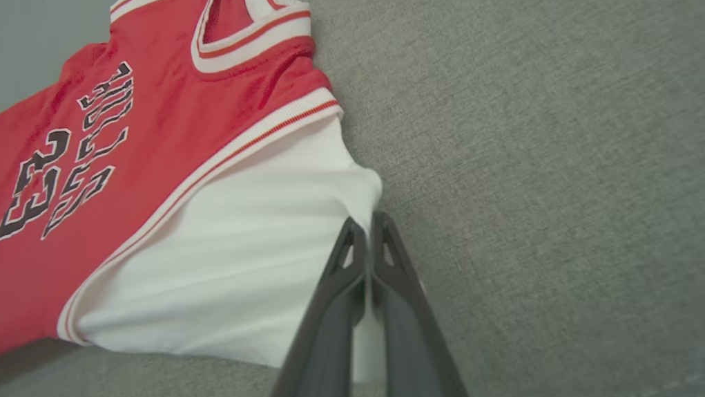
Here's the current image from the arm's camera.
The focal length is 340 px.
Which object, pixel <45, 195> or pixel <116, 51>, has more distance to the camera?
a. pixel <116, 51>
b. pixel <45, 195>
a
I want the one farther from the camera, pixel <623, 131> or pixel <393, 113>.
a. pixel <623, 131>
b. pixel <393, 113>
b
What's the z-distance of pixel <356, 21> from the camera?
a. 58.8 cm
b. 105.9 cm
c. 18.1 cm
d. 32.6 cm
c
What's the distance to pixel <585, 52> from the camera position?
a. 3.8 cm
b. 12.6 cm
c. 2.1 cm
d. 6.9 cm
b
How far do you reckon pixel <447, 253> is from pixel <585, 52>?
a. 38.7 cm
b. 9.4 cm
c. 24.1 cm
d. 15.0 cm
b
